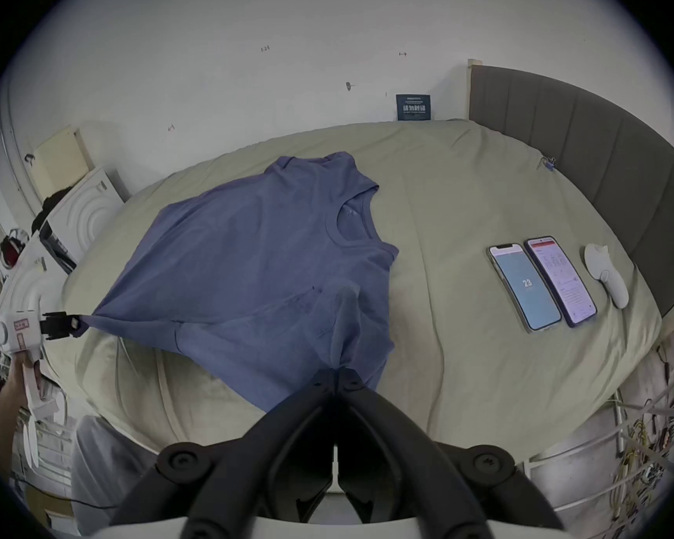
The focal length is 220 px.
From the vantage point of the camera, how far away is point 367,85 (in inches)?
32.00

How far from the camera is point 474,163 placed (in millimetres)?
449

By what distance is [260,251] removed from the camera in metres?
0.32

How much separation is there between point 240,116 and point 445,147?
3.234ft

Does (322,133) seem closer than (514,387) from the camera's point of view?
No

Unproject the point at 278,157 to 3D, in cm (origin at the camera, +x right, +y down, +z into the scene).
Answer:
(-19.1, -36.8, 64.8)

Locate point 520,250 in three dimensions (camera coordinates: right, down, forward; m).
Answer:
(0.294, -0.034, 0.273)

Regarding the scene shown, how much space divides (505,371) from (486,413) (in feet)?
0.18

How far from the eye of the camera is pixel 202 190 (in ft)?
1.97

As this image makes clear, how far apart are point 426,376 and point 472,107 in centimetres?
117.1

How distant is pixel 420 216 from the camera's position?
0.35m

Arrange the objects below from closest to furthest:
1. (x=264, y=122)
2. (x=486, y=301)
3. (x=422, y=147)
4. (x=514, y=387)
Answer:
(x=514, y=387)
(x=486, y=301)
(x=422, y=147)
(x=264, y=122)

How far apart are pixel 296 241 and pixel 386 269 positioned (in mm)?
134

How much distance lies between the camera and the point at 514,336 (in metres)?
0.20

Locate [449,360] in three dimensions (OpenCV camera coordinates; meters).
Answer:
(0.121, 0.096, 0.203)

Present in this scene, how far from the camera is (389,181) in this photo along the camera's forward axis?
43.4 centimetres

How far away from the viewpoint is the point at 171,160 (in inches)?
39.47

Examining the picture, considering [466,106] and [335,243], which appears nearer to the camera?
[335,243]

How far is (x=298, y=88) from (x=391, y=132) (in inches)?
21.85

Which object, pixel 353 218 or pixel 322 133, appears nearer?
pixel 353 218

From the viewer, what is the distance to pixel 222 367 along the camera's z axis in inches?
7.44

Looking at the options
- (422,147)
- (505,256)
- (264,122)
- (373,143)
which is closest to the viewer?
(505,256)

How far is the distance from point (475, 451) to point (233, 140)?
134.6 cm
